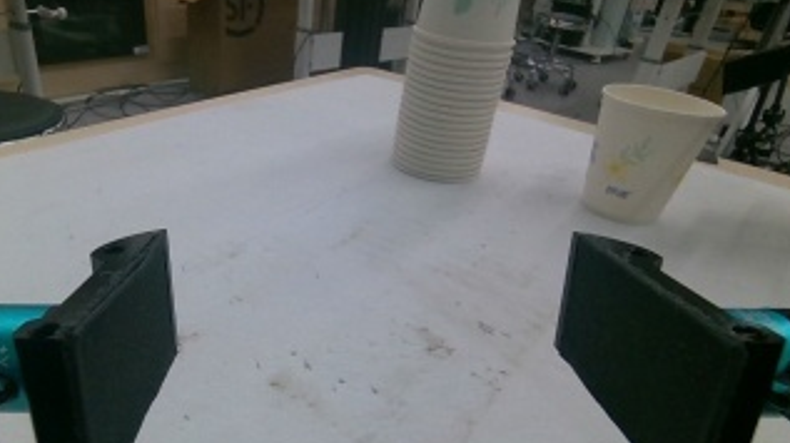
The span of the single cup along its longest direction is 9.4 centimetres.
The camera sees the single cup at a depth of 34.5 centimetres.
